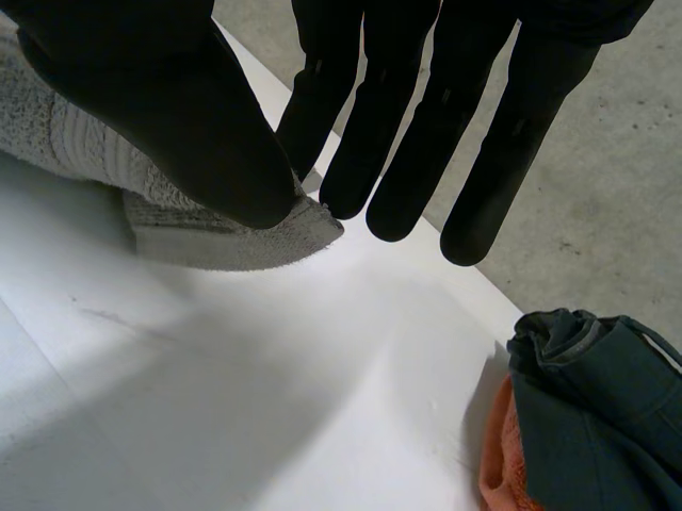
### In this picture, how far from the camera is the spot at pixel [203, 356]?
a. 8 inches
b. 17 inches
a

### Depth reading at the spot at pixel [119, 389]?
a. 6 inches
b. 3 inches
a

### Ranking the spot at pixel [670, 180] and the spot at pixel [180, 401] by distance from the camera, which comes out farther?
a. the spot at pixel [670, 180]
b. the spot at pixel [180, 401]
a

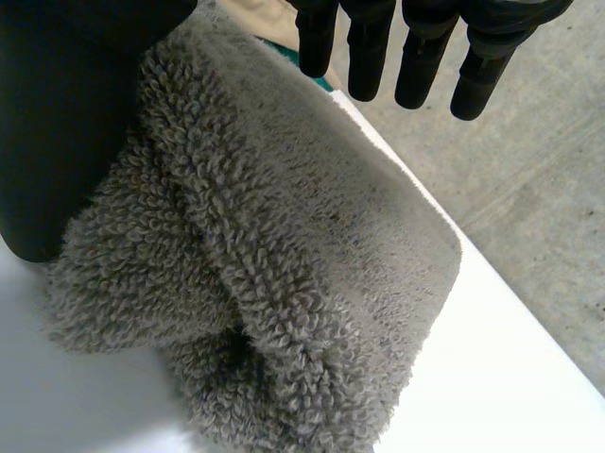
### In this picture, how far from the camera is the spot at pixel [477, 425]?
a. 5 inches
b. 7 inches
c. 3 inches
d. 11 inches
b

### Depth reading at the spot at pixel [590, 433]?
a. 6 inches
b. 25 inches
c. 12 inches
d. 3 inches
c

### Ranking the spot at pixel [485, 201] and the spot at pixel [367, 105] by distance from the camera, which comes out farther?
a. the spot at pixel [367, 105]
b. the spot at pixel [485, 201]
a

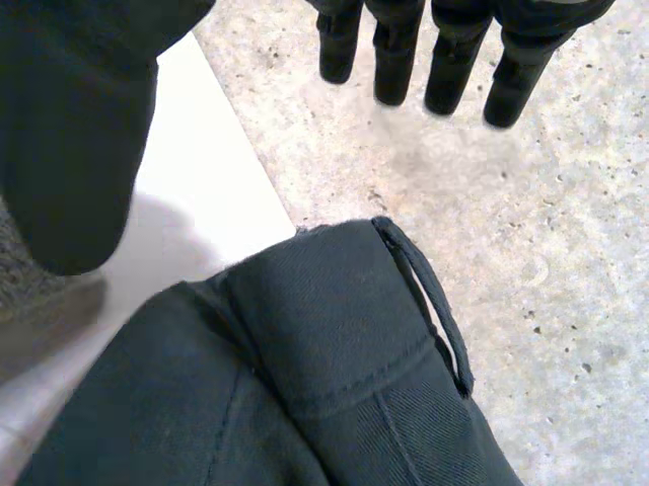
### In this picture, how far from the camera is the spot at pixel [527, 431]?
a. 41 inches
b. 5 inches
c. 20 inches
d. 10 inches
c

### Depth reading at the spot at pixel [627, 254]?
a. 35 inches
b. 17 inches
b

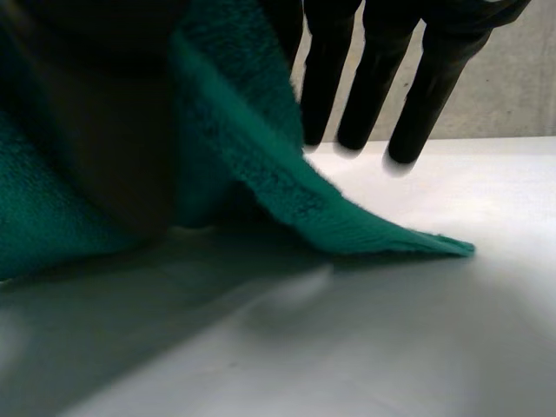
### In this picture, how far from the camera is the spot at pixel [412, 314]?
a. 2 inches
b. 5 inches
b

### Depth reading at the spot at pixel [410, 264]?
a. 26 inches
b. 13 inches
c. 3 inches
d. 6 inches
d

